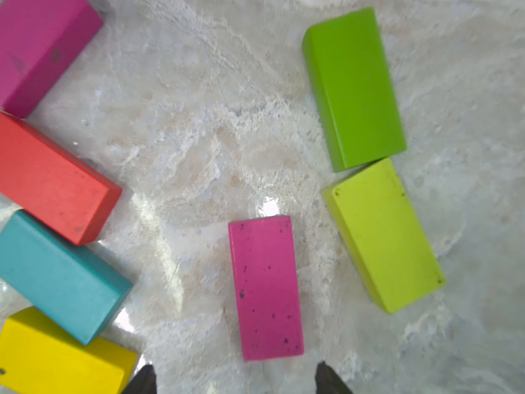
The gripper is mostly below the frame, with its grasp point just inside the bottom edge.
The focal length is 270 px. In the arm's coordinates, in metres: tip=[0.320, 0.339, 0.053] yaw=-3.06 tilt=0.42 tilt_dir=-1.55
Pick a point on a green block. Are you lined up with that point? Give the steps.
Green block: pixel (352, 89)
Where the gripper would land: (240, 339)
Gap right in the image ≈ 0.047 m
Gap up in the image ≈ 0.104 m
Image right, in the arm's axes = (cos(yaw), sin(yaw)) = (cos(-3.06), sin(-3.06)) = (-0.997, -0.082)
Image up, in the arm's axes = (-sin(yaw), cos(yaw)) = (0.082, -0.997)
Move = gap right · image right + gap up · image up = 0.047 · (-0.997, -0.082) + 0.104 · (0.082, -0.997) = (-0.038, -0.108) m
Target = tip + move = (0.320, 0.339) + (-0.038, -0.108) = (0.282, 0.231) m
Distance to move = √((-0.038)² + (-0.108)²) = 0.114 m
Lined up (within 0.02 m)? 0.114 ≥ 0.02, so no
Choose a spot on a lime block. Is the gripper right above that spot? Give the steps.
Lime block: pixel (381, 236)
Where the gripper would land: (240, 339)
Gap right in the image ≈ 0.062 m
Gap up in the image ≈ 0.045 m
Image right, in the arm's axes = (cos(yaw), sin(yaw)) = (cos(-3.06), sin(-3.06)) = (-0.997, -0.082)
Image up, in the arm's axes = (-sin(yaw), cos(yaw)) = (0.082, -0.997)
Move = gap right · image right + gap up · image up = 0.062 · (-0.997, -0.082) + 0.045 · (0.082, -0.997) = (-0.058, -0.050) m
Target = tip + move = (0.320, 0.339) + (-0.058, -0.050) = (0.262, 0.289) m
Distance to move = √((-0.058)² + (-0.050)²) = 0.077 m
Lined up (within 0.02 m)? 0.077 ≥ 0.02, so no
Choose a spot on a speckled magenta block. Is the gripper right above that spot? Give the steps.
Speckled magenta block: pixel (266, 287)
Where the gripper would land: (240, 339)
Gap right in the image ≈ 0.011 m
Gap up in the image ≈ 0.023 m
Image right, in the arm's axes = (cos(yaw), sin(yaw)) = (cos(-3.06), sin(-3.06)) = (-0.997, -0.082)
Image up, in the arm's axes = (-sin(yaw), cos(yaw)) = (0.082, -0.997)
Move = gap right · image right + gap up · image up = 0.011 · (-0.997, -0.082) + 0.023 · (0.082, -0.997) = (-0.009, -0.024) m
Target = tip + move = (0.320, 0.339) + (-0.009, -0.024) = (0.311, 0.315) m
Distance to move = √((-0.009)² + (-0.024)²) = 0.026 m
Lined up (within 0.02 m)? 0.026 ≥ 0.02, so no
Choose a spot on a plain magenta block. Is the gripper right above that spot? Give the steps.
Plain magenta block: pixel (27, 42)
Where the gripper would land: (240, 339)
Gap right in the image ≈ -0.094 m
Gap up in the image ≈ 0.122 m
Image right, in the arm's axes = (cos(yaw), sin(yaw)) = (cos(-3.06), sin(-3.06)) = (-0.997, -0.082)
Image up, in the arm's axes = (-sin(yaw), cos(yaw)) = (0.082, -0.997)
Move = gap right · image right + gap up · image up = -0.094 · (-0.997, -0.082) + 0.122 · (0.082, -0.997) = (0.104, -0.114) m
Target = tip + move = (0.320, 0.339) + (0.104, -0.114) = (0.424, 0.225) m
Distance to move = √(0.104² + (-0.114)²) = 0.154 m
Lined up (within 0.02 m)? 0.154 ≥ 0.02, so no
